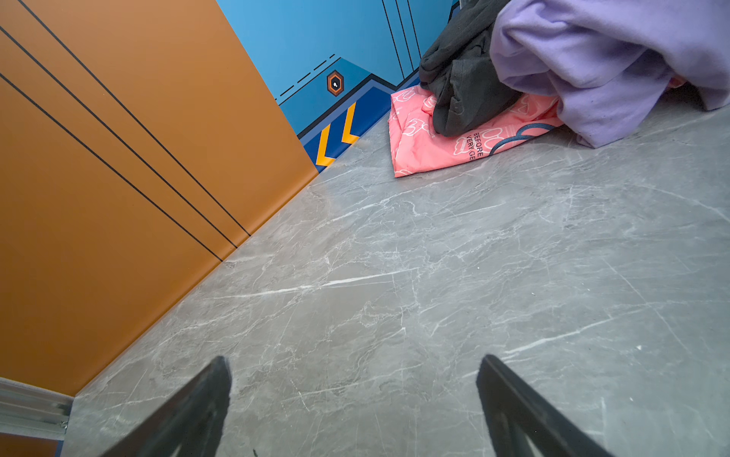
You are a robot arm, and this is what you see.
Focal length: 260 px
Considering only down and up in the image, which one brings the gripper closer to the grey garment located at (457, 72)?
up

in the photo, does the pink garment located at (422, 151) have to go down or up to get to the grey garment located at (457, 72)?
up

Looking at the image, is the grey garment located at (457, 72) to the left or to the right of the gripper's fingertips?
right

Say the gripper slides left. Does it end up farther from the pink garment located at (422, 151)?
yep

